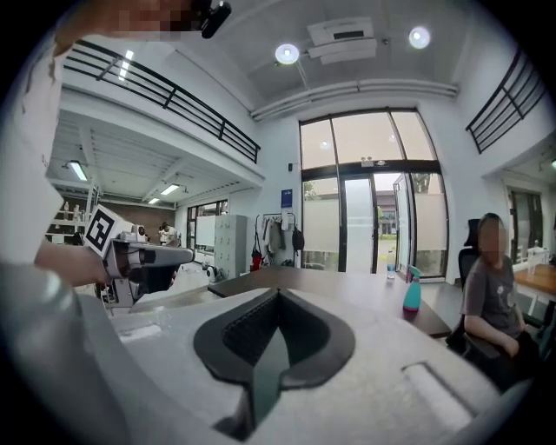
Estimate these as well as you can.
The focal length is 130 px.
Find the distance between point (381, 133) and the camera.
229.3cm.
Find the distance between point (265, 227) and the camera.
278.1cm.
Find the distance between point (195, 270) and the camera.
388.3cm.
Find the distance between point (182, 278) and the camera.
306.2cm.
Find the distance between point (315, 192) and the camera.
303.0cm.
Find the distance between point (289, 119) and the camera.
311.6cm.
